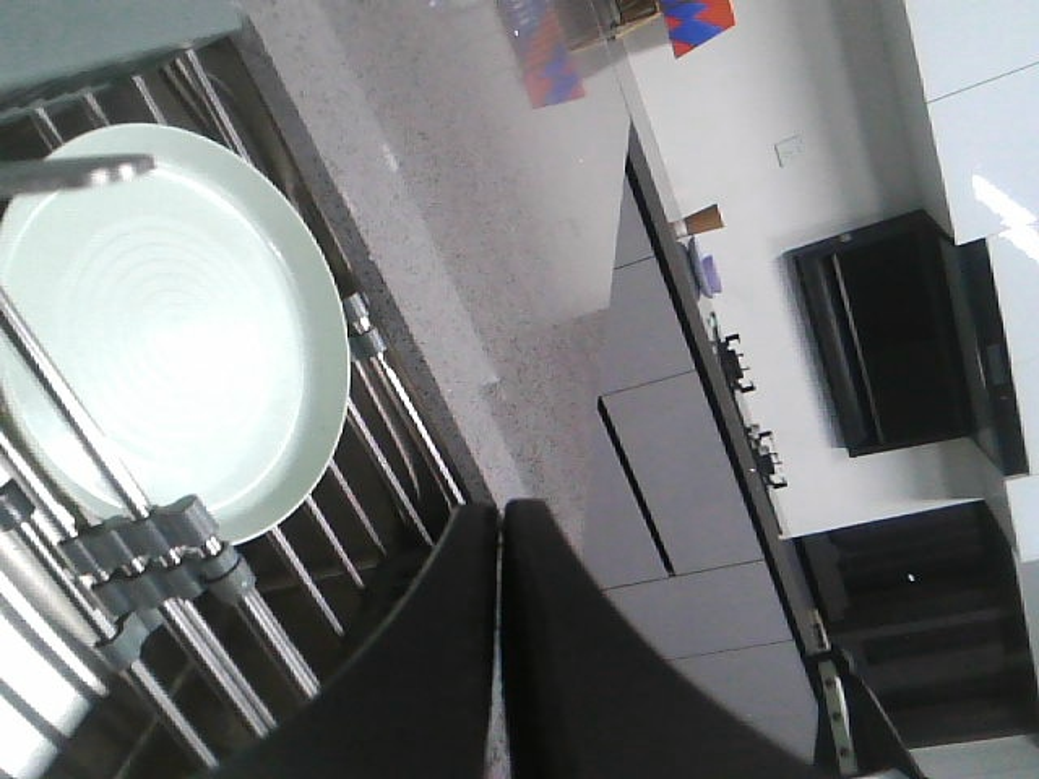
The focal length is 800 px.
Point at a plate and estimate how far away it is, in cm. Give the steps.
Pixel: (174, 288)
Opposite edges: (72, 139), (313, 486)
Span in pixels = sqrt((313 - 72)**2 + (486 - 139)**2) = 422 px
Real span ~ 18.8 cm
Distance = focal length * real span / span in pixels = 800 * 18.8 / 422 = 35.6 cm
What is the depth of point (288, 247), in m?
0.433
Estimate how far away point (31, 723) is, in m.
0.274
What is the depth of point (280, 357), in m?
0.433
